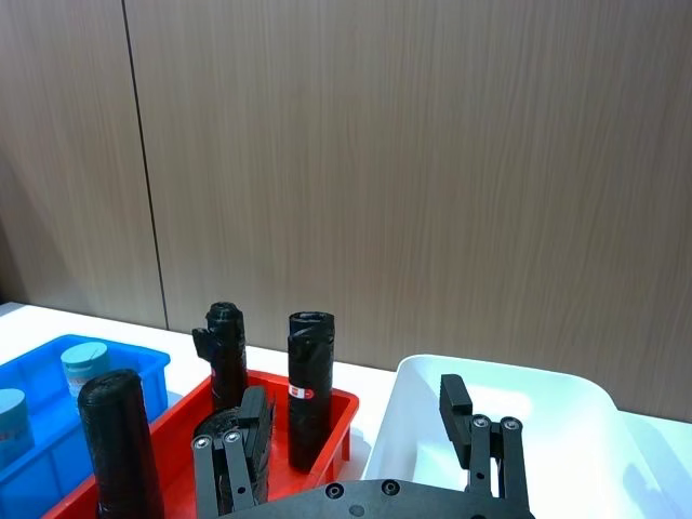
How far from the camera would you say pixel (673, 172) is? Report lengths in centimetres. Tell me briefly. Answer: 45.9 centimeters from the camera.
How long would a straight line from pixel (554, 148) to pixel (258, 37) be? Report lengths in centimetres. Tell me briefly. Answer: About 39.4 centimeters apart.
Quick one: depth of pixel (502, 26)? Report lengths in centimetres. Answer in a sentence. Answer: It's about 46.5 centimeters away.
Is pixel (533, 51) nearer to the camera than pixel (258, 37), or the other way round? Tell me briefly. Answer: Should be pixel (533, 51).
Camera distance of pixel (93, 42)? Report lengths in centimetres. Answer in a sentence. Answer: The camera is 62.3 centimeters from pixel (93, 42).
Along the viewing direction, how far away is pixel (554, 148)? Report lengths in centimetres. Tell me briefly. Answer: 48.7 centimeters or so.
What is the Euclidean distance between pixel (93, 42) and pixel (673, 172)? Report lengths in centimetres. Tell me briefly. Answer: Somewhere around 78.0 centimeters.
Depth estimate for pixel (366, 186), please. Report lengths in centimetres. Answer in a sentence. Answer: That's 56.8 centimeters.
